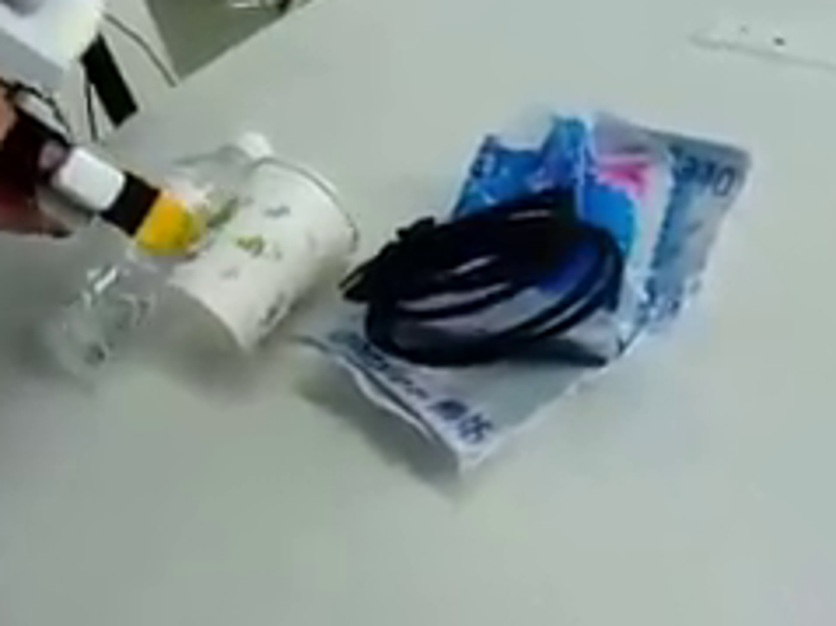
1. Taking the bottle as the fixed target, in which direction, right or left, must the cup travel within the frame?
left
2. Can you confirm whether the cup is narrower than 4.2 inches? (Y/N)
Y
